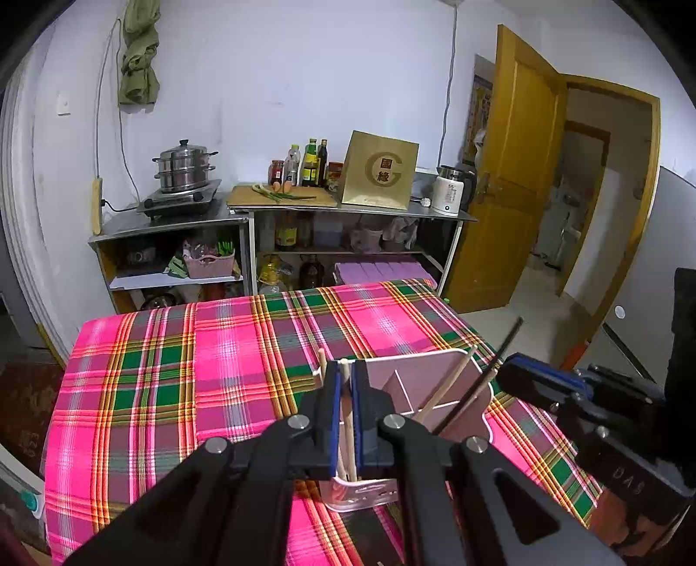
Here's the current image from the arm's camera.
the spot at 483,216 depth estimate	1.317 m
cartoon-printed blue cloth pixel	Can't see any cartoon-printed blue cloth
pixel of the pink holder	435,374
